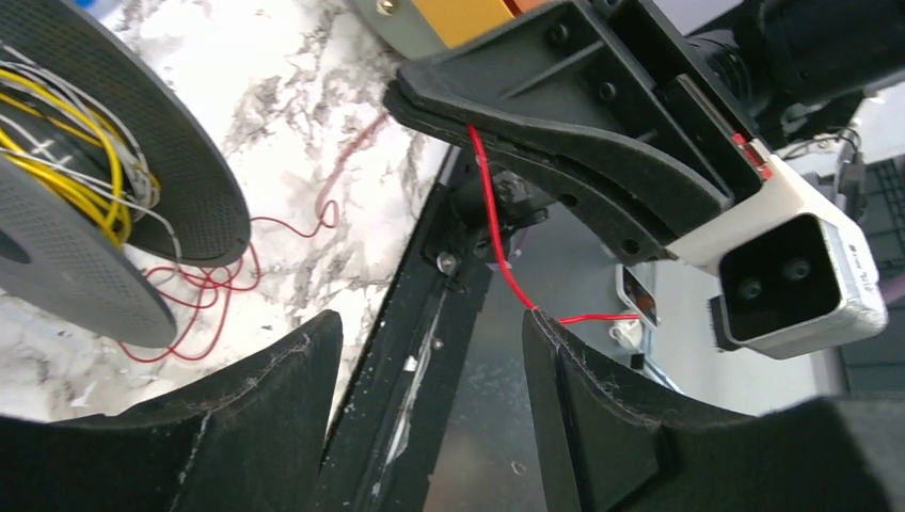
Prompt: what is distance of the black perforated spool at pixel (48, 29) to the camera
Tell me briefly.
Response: It's about 0.183m away.

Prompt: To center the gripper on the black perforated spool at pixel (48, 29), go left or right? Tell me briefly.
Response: Easy: left.

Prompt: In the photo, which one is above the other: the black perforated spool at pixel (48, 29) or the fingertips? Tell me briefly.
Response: In the photo, the black perforated spool at pixel (48, 29) is above the fingertips.

